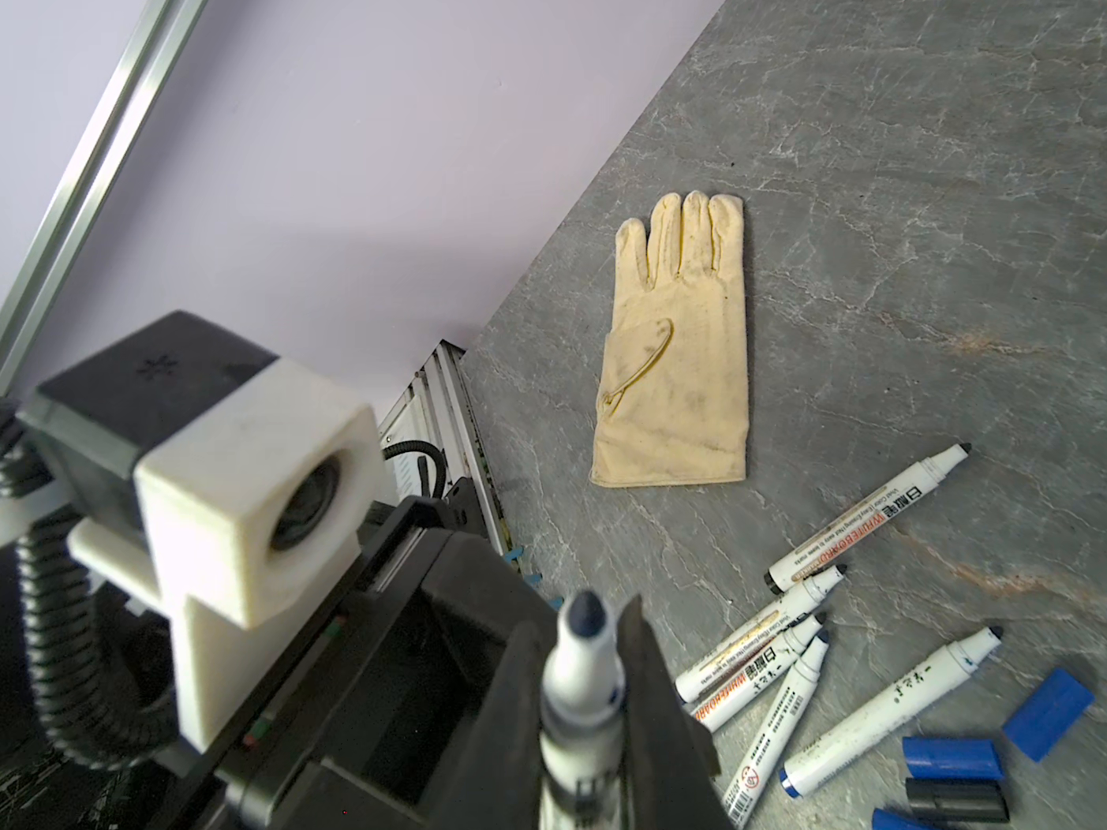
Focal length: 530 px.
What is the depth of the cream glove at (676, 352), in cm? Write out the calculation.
Actual size ≈ 23.2 cm
Endpoints: (667, 484), (688, 195)
Size in the image = sqrt((688 - 667)^2 + (484 - 195)^2) = 290 px
Depth = focal length * actual size / size in the image = 530 * 23.2 / 290 = 42.4 cm
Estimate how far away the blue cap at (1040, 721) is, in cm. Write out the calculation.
Actual size ≈ 3.4 cm
Endpoints: (1018, 747), (1077, 681)
Size in the image = sqrt((1077 - 1018)^2 + (747 - 681)^2) = 89 px
Depth = focal length * actual size / size in the image = 530 * 3.4 / 89 = 20.2 cm
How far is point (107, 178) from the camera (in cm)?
47.0
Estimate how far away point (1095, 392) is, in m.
0.24
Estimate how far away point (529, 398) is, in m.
0.54
